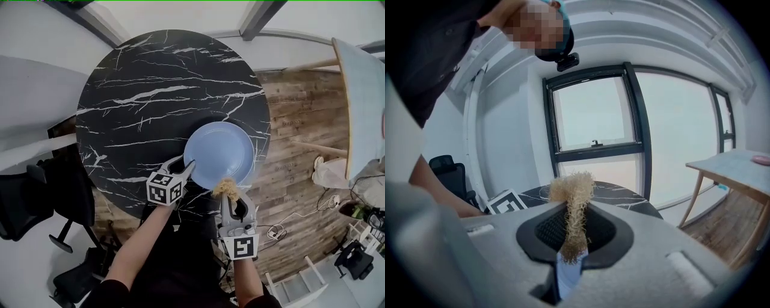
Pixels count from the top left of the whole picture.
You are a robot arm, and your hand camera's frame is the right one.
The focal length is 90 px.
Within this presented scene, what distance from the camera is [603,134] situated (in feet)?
2.90

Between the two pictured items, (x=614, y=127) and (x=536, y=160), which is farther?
(x=614, y=127)

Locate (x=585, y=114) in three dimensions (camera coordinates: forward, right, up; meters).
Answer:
(0.882, 0.069, 0.405)

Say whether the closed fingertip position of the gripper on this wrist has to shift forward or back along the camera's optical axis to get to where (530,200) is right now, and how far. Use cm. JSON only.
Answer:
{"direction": "forward", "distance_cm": 34.5}

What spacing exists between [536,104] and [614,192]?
883 millimetres

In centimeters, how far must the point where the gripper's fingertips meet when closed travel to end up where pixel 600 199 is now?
34.6

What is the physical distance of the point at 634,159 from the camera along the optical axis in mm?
828

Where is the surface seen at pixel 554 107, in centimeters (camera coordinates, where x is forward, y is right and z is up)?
(88.8, -25.5, 49.9)

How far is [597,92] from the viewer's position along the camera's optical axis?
82.1 centimetres

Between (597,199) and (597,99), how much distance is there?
897 mm

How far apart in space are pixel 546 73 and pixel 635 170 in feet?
4.49

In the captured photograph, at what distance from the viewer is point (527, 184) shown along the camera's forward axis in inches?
26.48

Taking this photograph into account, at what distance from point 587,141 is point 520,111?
2.179ft

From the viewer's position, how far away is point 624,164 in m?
0.85

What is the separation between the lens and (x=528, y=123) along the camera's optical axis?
604mm

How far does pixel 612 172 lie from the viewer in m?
0.89

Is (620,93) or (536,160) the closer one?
(536,160)

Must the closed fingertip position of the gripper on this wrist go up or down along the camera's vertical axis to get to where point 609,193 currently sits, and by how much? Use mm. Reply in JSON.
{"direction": "down", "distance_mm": 150}

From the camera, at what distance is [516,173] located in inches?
26.92

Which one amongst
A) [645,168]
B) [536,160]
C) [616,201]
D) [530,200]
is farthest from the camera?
[645,168]

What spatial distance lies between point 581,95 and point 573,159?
2.223ft

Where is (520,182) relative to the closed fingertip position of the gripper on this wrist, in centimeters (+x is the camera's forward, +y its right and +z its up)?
(58.2, -49.6, -18.8)

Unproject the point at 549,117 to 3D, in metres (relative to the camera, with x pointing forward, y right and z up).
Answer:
(0.854, -0.290, 0.375)

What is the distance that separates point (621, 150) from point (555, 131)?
672mm

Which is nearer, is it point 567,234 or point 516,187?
point 567,234

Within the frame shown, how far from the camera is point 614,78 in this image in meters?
0.76

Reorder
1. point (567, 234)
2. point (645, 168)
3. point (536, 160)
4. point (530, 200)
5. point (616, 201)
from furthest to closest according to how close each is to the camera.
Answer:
point (645, 168)
point (536, 160)
point (530, 200)
point (616, 201)
point (567, 234)
